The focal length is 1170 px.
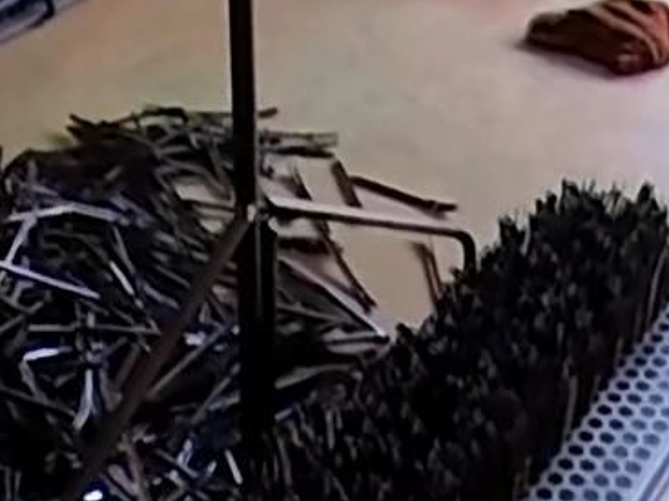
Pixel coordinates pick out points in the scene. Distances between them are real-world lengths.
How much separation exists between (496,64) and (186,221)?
379 millimetres

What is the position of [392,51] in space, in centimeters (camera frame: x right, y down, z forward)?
(5.4, -18.4, 108.3)

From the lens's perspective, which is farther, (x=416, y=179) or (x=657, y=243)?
(x=416, y=179)

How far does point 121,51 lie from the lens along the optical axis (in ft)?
3.64

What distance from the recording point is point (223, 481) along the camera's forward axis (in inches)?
24.68

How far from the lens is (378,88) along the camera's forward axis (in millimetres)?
1029

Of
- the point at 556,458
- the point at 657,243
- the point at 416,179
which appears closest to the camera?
the point at 556,458

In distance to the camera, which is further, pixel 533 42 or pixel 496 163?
pixel 533 42

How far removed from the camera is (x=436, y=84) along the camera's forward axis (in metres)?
1.05

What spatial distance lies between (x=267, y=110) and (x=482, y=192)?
0.692 feet

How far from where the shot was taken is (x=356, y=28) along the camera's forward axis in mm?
1120

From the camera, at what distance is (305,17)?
1103 mm

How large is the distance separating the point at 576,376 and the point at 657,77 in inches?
21.05

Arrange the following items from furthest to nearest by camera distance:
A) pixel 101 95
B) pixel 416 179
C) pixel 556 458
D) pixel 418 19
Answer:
pixel 418 19 → pixel 101 95 → pixel 416 179 → pixel 556 458

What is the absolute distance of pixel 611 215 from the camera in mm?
676

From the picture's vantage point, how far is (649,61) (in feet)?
3.48

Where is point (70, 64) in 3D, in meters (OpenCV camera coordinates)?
(-0.250, -0.176, 1.082)

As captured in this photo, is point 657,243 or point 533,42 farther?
point 533,42

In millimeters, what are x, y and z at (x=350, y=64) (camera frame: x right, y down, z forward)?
(15, -169, 1059)

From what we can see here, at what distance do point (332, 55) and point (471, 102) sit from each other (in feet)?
0.44

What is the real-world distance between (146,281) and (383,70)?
38.3cm

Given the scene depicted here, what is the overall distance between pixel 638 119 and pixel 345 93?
245mm

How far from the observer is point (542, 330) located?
0.58 meters
